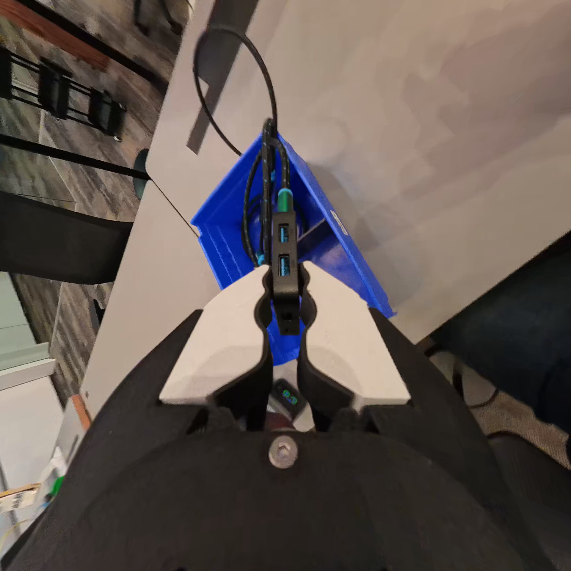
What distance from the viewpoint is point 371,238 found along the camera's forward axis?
0.356m

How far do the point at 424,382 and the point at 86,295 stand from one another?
3658 mm

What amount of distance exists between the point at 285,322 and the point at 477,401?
3.512ft

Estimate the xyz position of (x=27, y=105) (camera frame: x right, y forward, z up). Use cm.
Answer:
(-343.5, 319.0, 239.8)

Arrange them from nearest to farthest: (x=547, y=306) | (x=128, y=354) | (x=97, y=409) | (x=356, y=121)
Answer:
(x=547, y=306) → (x=356, y=121) → (x=128, y=354) → (x=97, y=409)

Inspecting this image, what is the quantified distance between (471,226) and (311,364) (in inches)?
12.75

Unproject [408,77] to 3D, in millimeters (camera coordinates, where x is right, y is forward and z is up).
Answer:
(158, 309, 269)

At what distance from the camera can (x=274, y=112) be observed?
0.288 metres

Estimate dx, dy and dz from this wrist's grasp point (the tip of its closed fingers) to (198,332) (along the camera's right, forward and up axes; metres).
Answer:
(-0.030, -0.060, -0.027)

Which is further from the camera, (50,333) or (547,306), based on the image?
(50,333)

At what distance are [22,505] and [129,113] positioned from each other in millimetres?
2631

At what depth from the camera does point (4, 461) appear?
303.1 centimetres

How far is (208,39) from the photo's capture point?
485 mm

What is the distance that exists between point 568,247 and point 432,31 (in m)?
0.301

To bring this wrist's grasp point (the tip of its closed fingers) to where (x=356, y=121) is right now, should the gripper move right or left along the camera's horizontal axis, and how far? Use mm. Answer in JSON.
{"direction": "right", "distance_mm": 104}

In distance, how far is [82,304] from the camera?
9.568 ft

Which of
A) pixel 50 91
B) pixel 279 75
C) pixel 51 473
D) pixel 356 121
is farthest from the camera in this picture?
pixel 50 91

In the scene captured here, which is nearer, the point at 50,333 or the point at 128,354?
the point at 128,354

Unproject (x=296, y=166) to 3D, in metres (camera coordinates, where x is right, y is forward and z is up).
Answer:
(0.013, 0.295, 0.146)

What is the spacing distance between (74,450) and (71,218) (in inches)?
49.37

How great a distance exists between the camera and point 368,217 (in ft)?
1.164

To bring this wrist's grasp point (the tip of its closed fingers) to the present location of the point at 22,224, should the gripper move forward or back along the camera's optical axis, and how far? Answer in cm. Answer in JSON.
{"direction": "forward", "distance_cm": 65.5}

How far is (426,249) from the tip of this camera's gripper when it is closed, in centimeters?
26.0

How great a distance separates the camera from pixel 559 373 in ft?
0.895

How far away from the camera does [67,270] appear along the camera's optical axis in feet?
3.321

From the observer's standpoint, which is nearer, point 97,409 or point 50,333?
point 97,409

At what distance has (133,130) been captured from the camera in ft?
6.176
